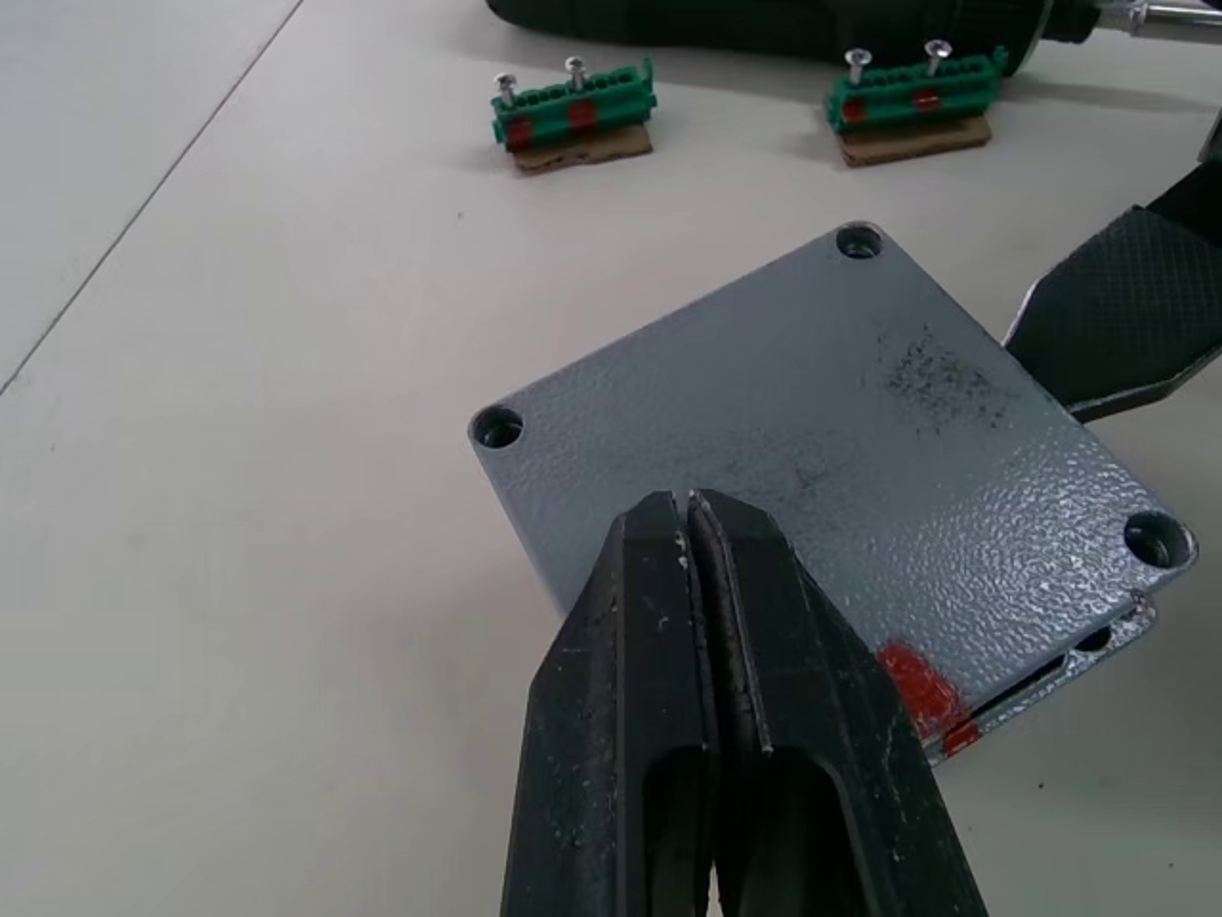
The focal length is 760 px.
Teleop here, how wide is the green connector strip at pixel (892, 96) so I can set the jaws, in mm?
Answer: The green connector strip at pixel (892, 96): about 14 millimetres.
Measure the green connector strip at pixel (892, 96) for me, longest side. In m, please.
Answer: I'd guess 0.045 metres.
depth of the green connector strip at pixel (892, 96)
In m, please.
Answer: Around 0.196 metres.
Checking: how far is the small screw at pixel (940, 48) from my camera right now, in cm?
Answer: Maybe 19.1 centimetres.
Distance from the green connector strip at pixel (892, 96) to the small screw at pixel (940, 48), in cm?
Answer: 1.5 centimetres
